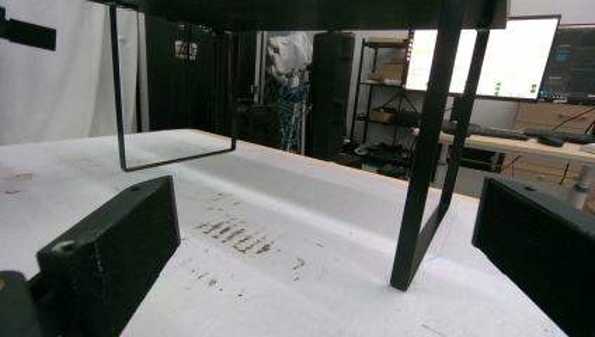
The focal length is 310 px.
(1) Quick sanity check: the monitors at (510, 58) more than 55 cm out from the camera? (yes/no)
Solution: Yes
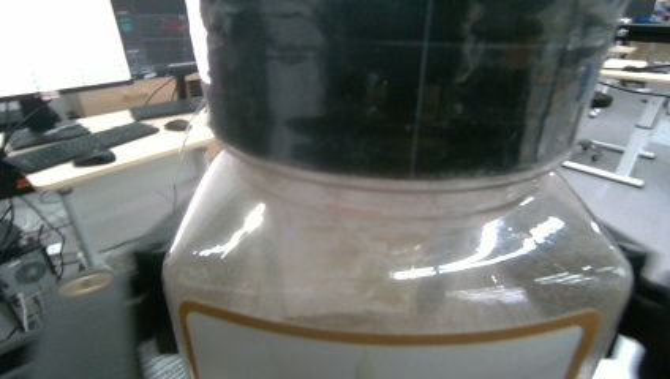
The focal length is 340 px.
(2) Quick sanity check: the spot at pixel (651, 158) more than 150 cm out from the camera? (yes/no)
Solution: Yes
